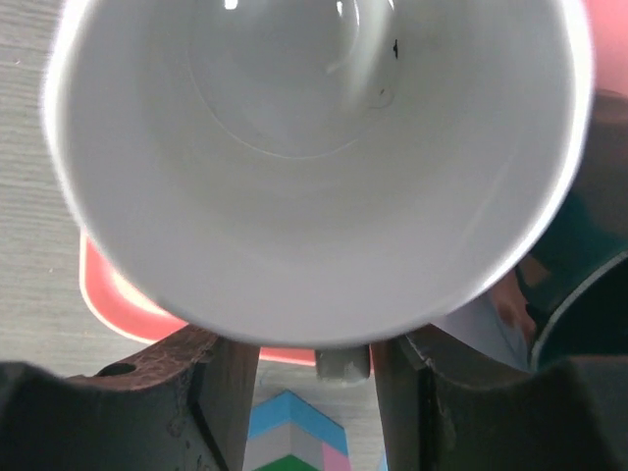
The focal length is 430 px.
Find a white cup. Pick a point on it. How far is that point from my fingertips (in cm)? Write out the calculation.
Where the fingertips would meet: at (313, 292), depth: about 14.9 cm
White cup: at (314, 149), depth: about 14.2 cm
Forward = object depth - fingertip depth = 14.2 - 14.9 = -0.7 cm
Right of the fingertips: about 0.0 cm
Down from the fingertips: about -4.9 cm
Distance = sqrt(forward^2 + right^2 + down^2) = sqrt((-0.7)^2 + 0.0^2 + (-4.9)^2) = 4.9 cm
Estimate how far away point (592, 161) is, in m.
0.12
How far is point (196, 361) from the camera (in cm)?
7.9
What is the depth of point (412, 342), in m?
0.09
